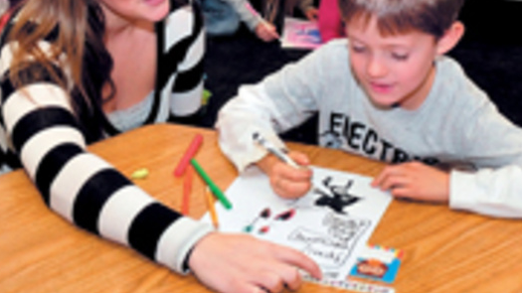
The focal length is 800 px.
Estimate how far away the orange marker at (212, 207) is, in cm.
115.1
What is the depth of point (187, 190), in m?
1.188
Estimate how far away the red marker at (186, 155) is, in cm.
128.5
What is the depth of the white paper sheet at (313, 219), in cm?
113.5
